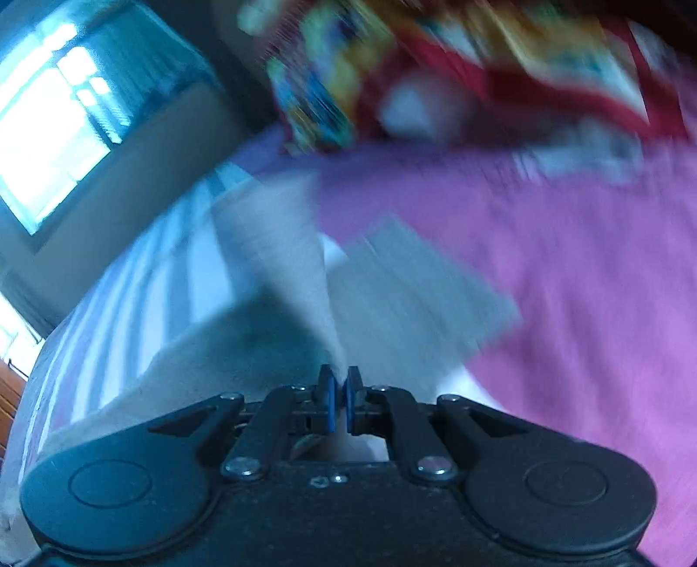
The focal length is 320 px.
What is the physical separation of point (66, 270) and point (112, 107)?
43.47 inches

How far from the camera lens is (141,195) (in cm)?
159.6

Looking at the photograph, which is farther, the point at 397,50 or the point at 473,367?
the point at 397,50

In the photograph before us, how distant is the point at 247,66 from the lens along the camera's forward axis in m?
1.513

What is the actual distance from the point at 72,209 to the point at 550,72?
221.4 centimetres

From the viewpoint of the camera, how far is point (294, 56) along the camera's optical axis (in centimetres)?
51.4

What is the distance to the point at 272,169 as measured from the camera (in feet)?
2.081

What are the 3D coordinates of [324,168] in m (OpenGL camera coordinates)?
(-0.027, 0.193, -0.468)

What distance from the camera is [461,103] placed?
0.309 metres

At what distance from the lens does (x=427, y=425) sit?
0.242 ft

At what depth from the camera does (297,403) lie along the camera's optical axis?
95mm

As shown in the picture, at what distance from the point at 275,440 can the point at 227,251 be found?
15.27 inches

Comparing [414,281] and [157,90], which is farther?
[157,90]

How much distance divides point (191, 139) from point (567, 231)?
1.996m

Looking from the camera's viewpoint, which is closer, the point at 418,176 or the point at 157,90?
the point at 418,176

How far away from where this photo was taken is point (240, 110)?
162.8 centimetres

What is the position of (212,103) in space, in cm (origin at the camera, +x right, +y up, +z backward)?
(-78.4, 116.2, -160.2)
